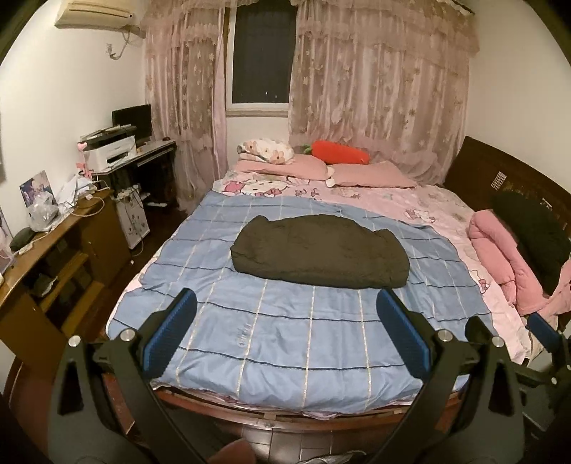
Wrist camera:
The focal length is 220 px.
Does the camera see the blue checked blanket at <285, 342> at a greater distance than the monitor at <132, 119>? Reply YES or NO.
NO.

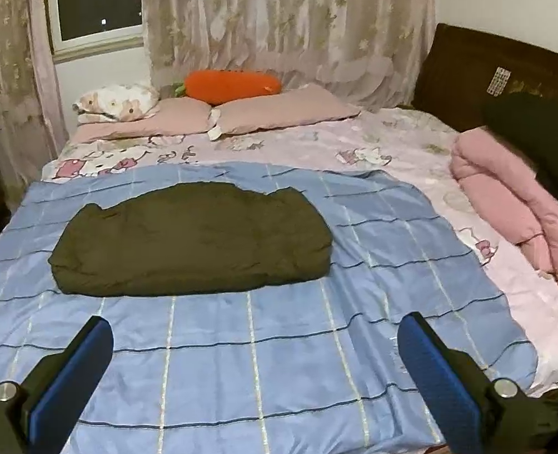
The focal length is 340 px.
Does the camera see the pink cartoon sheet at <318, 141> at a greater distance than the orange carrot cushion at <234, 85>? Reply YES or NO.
NO.

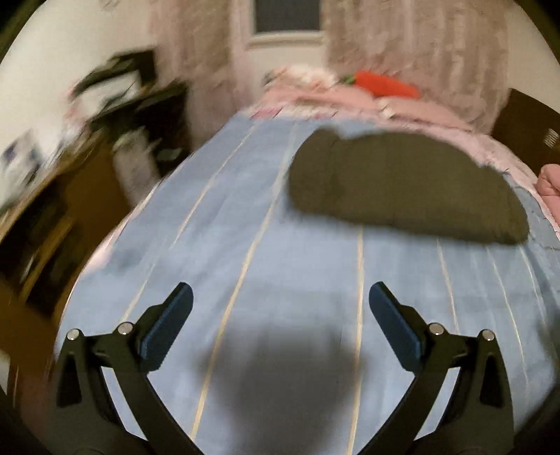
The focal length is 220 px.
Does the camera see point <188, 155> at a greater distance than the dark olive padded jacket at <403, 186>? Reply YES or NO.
YES.

